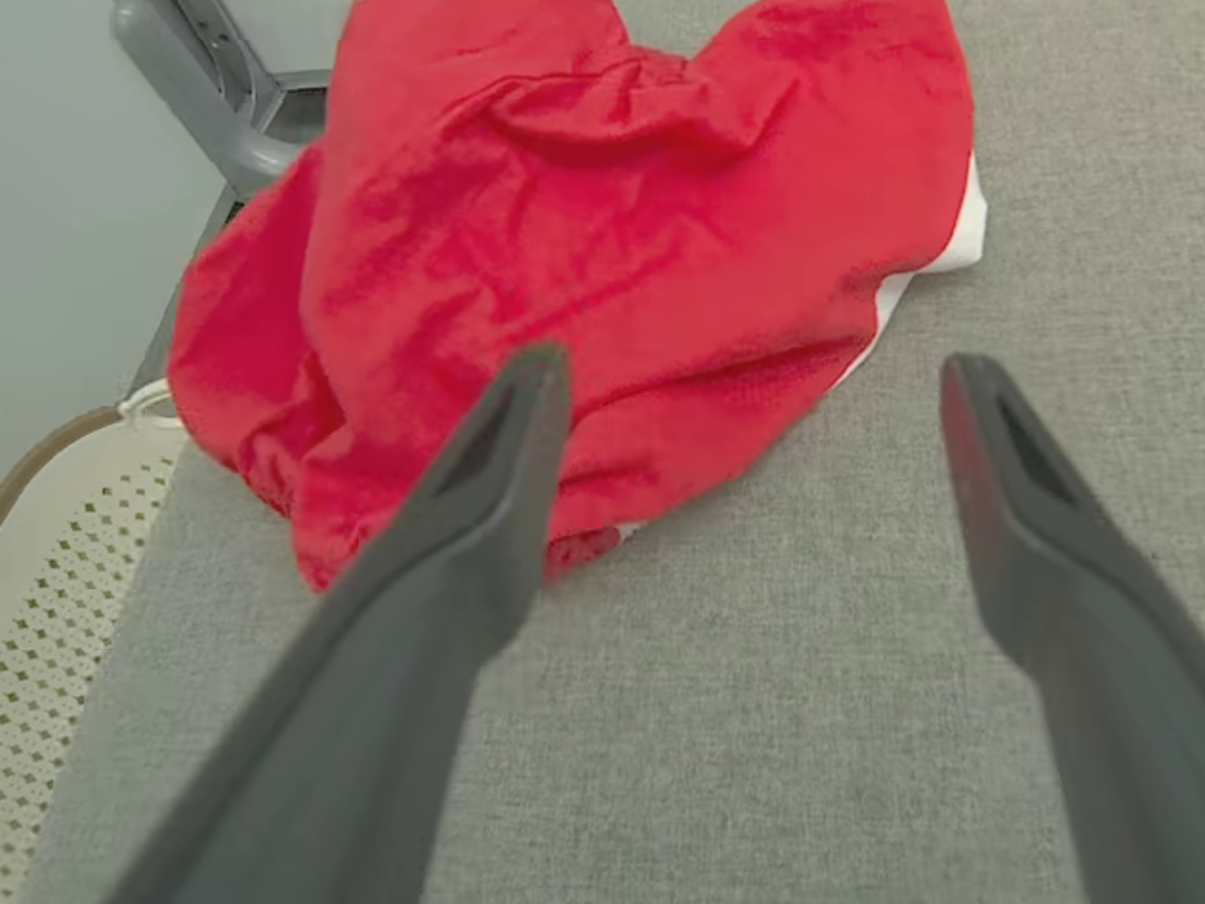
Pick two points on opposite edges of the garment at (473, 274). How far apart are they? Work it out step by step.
Real size ≈ 23.0 cm
Edge pixels: (183, 288), (977, 250)
Size in the image = √((977 - 183)² + (288 - 250)²) = 795 px
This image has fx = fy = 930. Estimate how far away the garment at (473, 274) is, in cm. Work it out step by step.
Depth = focal length · real size / size in the image = 930 · 23.0 / 795 = 26.9 cm
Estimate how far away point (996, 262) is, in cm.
27.3
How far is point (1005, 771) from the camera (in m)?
0.197
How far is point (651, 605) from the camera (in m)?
0.230
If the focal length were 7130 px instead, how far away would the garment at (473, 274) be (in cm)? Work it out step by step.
Depth = focal length · real size / size in the image = 7130 · 23.0 / 795 = 206.3 cm
